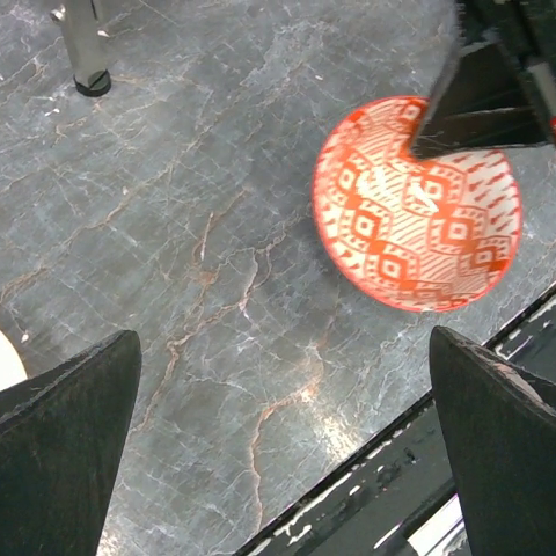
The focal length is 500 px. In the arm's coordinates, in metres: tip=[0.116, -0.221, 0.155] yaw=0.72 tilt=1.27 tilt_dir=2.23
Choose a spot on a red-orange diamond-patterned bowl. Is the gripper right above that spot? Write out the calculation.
Red-orange diamond-patterned bowl: pixel (416, 217)
Going straight down, the gripper lands at: (236, 407)
Error right in the picture ≈ 0.103 m
Error up in the picture ≈ 0.109 m
Picture right, in the arm's axes = (cos(yaw), sin(yaw)) = (cos(0.72), sin(0.72)) = (0.752, 0.659)
Picture up, in the arm's axes = (-sin(yaw), cos(yaw)) = (-0.659, 0.752)
Move = error right × picture right + error up × picture up = 0.103 × (0.752, 0.659) + 0.109 × (-0.659, 0.752) = (0.006, 0.150) m
New position = tip + move = (0.116, -0.221) + (0.006, 0.150) = (0.122, -0.071) m
Distance to move = √(0.006² + 0.150²) = 0.150 m
Lined up (within 0.02 m)? 0.150 ≥ 0.02, so no
